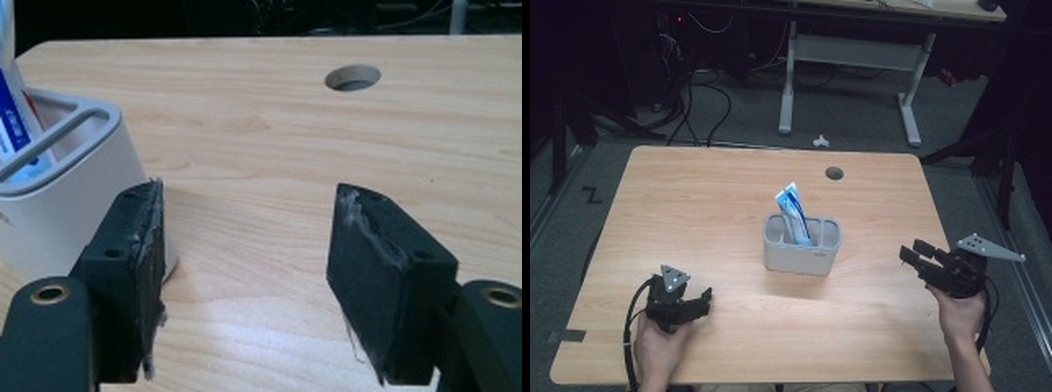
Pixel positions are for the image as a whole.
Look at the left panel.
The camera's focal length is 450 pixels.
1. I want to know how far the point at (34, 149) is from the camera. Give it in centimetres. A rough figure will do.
21 centimetres.
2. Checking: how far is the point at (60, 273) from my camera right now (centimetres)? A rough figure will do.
23 centimetres.
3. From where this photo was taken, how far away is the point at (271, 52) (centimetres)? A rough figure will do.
50 centimetres.
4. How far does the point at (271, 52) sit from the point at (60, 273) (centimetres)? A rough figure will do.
36 centimetres.
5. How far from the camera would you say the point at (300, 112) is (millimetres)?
402 millimetres.
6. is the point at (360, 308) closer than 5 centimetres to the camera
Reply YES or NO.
NO.
